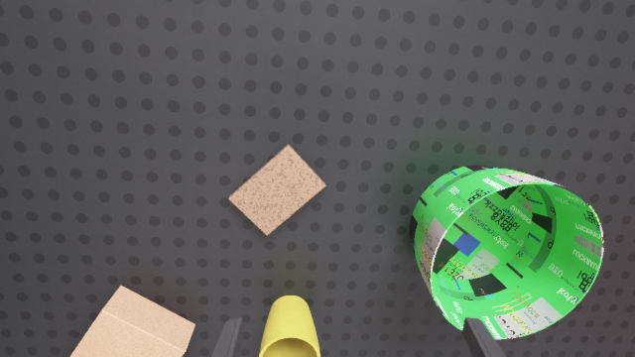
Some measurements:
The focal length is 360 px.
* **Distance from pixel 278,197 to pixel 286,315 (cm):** 9.7 centimeters
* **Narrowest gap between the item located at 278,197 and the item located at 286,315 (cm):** 6.4 centimeters
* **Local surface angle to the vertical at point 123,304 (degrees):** 0 deg
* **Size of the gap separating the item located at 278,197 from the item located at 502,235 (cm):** 7.9 centimeters
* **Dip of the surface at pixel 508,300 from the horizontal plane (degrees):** 84 deg
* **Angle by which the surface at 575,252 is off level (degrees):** 86 deg
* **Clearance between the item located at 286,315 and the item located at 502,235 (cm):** 9.6 centimeters
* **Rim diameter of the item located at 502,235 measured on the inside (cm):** 12.3 centimeters
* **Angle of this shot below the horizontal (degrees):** 72 deg
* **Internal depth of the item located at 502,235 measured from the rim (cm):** 6.7 centimeters
